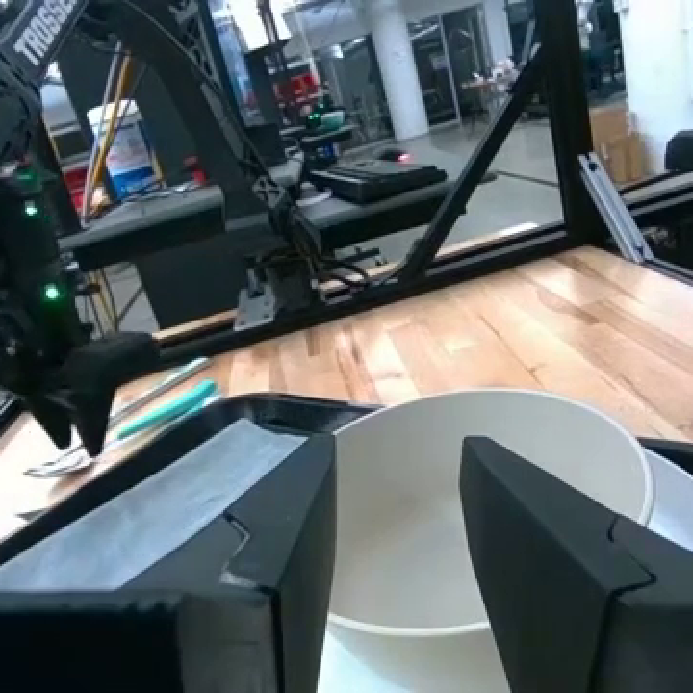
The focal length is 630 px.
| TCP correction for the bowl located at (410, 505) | Right: 2.7 centimetres; down: 14.2 centimetres. |
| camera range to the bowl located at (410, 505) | 34.4 centimetres. |
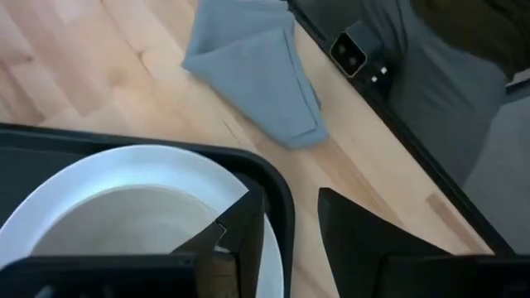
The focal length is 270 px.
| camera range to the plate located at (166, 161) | 29.0 centimetres. |
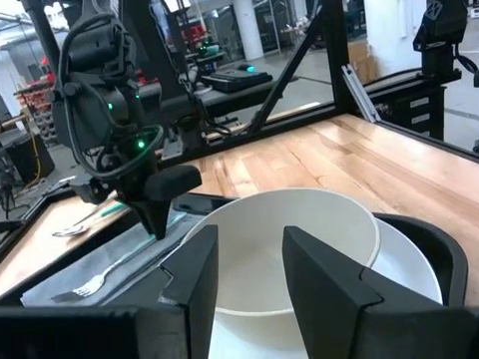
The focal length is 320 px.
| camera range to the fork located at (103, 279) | 39.5 centimetres. |
